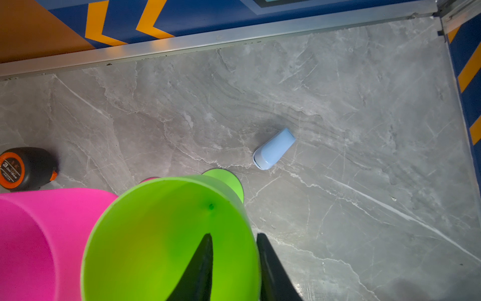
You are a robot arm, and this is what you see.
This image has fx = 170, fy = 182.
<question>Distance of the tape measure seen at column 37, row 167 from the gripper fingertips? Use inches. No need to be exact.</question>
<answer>12 in</answer>
